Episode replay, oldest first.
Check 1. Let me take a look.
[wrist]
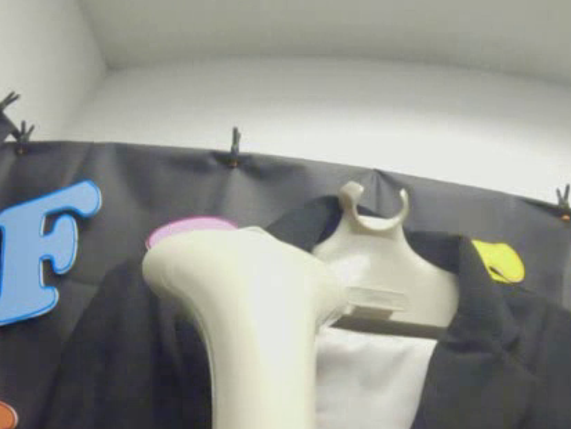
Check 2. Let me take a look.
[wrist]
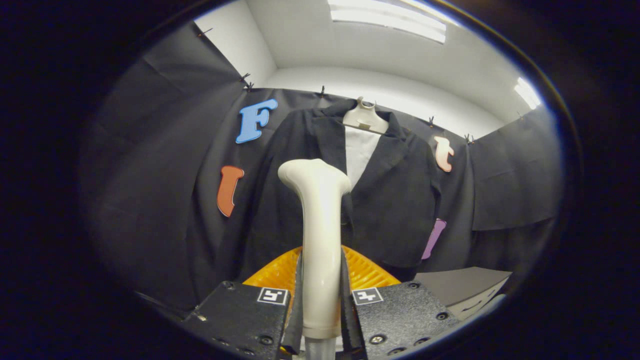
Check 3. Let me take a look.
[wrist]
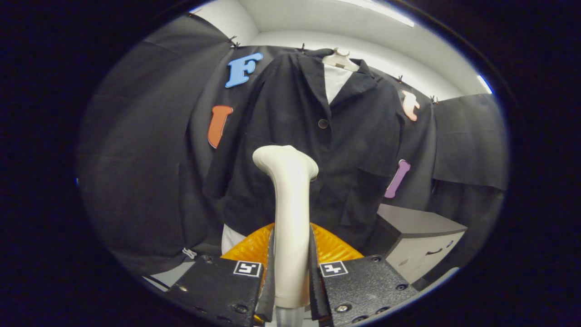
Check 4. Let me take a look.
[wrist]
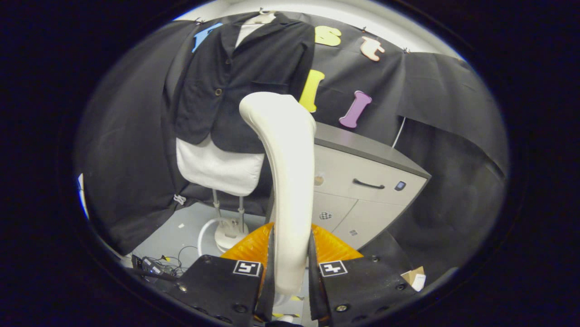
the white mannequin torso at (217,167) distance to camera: 44.2 centimetres
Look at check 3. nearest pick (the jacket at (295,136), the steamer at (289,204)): the steamer
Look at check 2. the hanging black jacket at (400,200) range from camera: 29.9 centimetres
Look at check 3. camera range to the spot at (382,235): 27.2 centimetres
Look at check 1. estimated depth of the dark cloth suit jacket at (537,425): 21.4 centimetres
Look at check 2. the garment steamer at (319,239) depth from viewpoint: 11.6 centimetres
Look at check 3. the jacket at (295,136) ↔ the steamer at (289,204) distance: 20.9 centimetres
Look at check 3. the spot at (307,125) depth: 30.2 centimetres
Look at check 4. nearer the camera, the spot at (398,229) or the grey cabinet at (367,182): the grey cabinet at (367,182)
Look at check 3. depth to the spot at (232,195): 28.9 centimetres
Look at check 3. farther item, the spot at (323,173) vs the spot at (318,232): the spot at (323,173)
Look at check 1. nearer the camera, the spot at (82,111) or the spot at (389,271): the spot at (389,271)
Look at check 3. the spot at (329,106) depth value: 30.1 centimetres
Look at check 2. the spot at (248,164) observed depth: 79.3 centimetres
